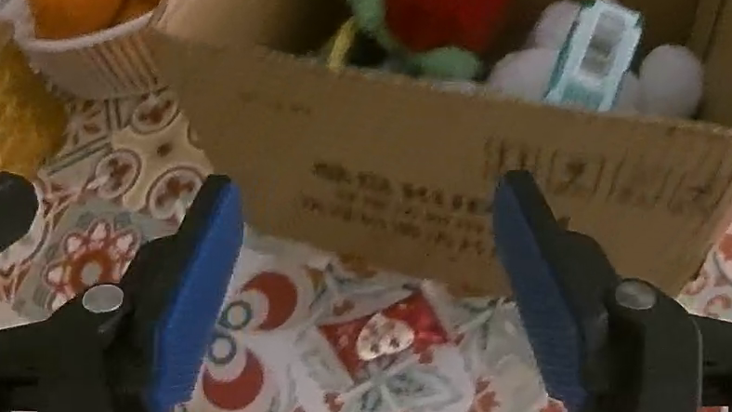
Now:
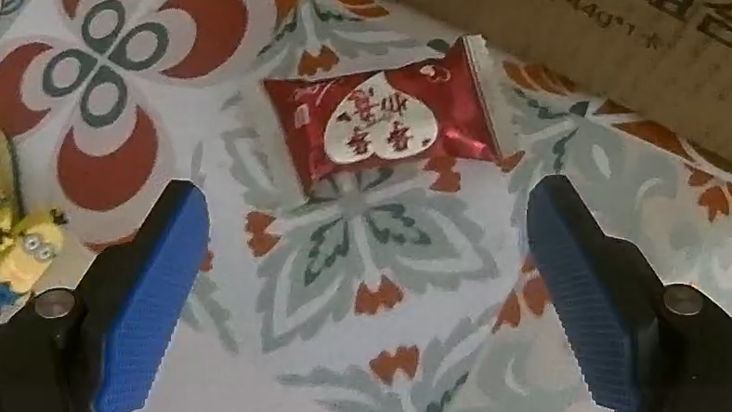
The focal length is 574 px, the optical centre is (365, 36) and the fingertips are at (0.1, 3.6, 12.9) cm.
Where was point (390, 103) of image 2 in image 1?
[387, 326]
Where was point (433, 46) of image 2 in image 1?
[404, 287]
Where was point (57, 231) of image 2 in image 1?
out of view
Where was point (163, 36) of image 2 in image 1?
[248, 307]
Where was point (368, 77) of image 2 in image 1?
[372, 315]
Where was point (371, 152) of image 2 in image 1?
[382, 351]
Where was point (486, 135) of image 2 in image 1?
[440, 331]
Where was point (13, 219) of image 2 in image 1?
out of view
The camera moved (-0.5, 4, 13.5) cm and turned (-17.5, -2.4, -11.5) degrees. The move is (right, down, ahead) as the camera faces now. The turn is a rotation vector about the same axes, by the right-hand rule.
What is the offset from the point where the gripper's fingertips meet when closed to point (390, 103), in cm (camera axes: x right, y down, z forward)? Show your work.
Match in image 1: (387, 326)
Lens distortion: too large to triangulate
Estimated depth ≈ 13.7 cm
Right of the camera = (x - centre x) · depth / focal length = (390 - 365) · 13.7 / 574 = 0.6 cm
Down from the camera = (y - centre y) · depth / focal length = (103 - 36) · 13.7 / 574 = 1.6 cm
Offset = (right, down, depth) - fingertips = (0.6, 1.6, 13.7) - (0.1, 3.6, 12.9) = (0.5, -2.0, 0.8) cm
Between the fingers? maybe
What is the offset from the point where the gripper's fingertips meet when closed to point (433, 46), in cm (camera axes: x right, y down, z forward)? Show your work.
Match in image 1: (404, 287)
Lens distortion: too large to triangulate
Estimated depth ≈ 16.5 cm
Right of the camera = (x - centre x) · depth / focal length = (433 - 365) · 16.5 / 574 = 2.0 cm
Down from the camera = (y - centre y) · depth / focal length = (46 - 36) · 16.5 / 574 = 0.3 cm
Offset = (right, down, depth) - fingertips = (2.0, 0.3, 16.5) - (0.1, 3.6, 12.9) = (1.9, -3.3, 3.6) cm
Between the fingers? no
